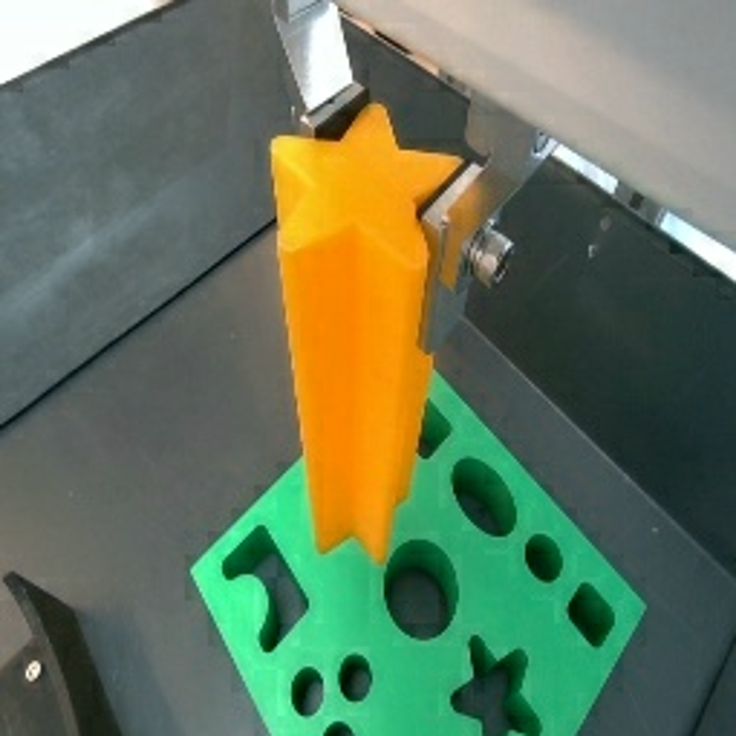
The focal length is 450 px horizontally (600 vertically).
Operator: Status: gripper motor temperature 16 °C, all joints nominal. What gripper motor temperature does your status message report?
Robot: 16 °C
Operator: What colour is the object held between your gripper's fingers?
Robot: The held object is orange.
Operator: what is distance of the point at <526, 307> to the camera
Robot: 43.9 centimeters
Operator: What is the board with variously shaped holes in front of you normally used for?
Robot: It is normally used for inserting matching shaped pieces into its holes.
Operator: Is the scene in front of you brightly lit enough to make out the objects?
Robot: Yes, it is well lit.
